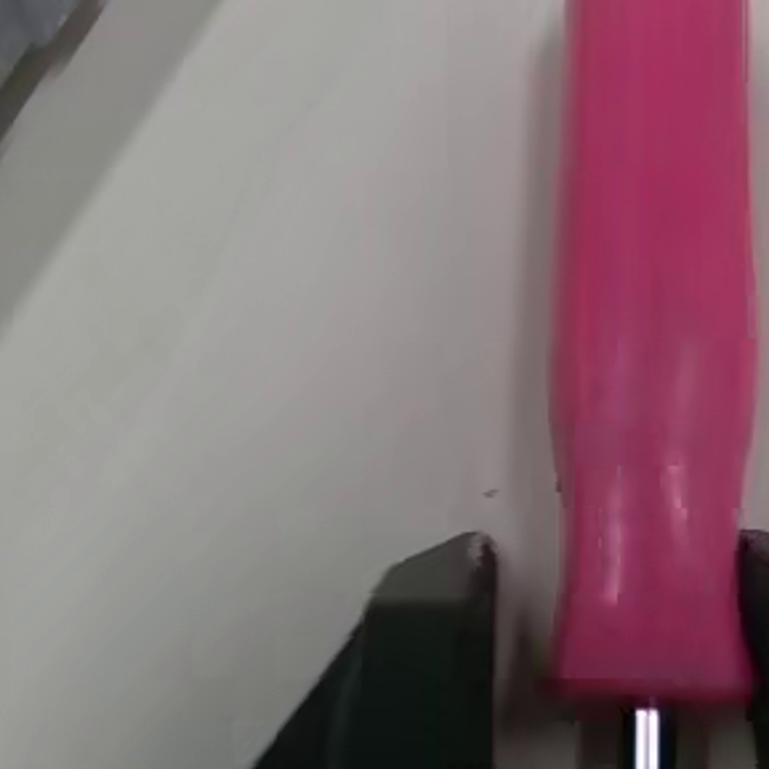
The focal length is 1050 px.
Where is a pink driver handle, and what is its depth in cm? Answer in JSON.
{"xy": [653, 392], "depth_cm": 9.4}
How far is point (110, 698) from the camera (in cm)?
9.9
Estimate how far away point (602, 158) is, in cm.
10.2
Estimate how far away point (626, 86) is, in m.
0.104
